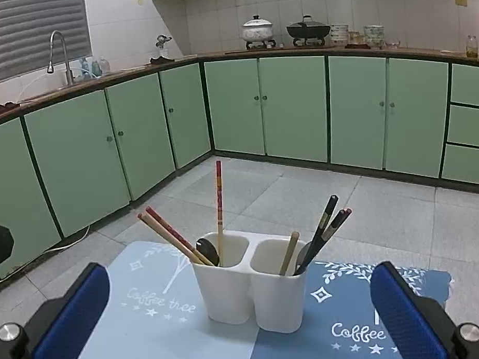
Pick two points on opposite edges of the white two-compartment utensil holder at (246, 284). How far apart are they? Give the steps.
Actual span: about 14.0 cm
Edges: (195, 274), (304, 287)
Apparent span = sqrt((304 - 195)^2 + (287 - 274)^2) = 110 px
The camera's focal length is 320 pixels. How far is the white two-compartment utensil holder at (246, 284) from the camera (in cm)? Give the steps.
Depth = focal length * actual span / apparent span = 320 * 14.0 / 110 = 40.7 cm
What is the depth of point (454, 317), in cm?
86.5
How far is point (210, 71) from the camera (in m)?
2.221
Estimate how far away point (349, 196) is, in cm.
172.1
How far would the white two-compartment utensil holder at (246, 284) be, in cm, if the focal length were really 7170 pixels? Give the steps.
Depth = focal length * actual span / apparent span = 7170 * 14.0 / 110 = 912.5 cm
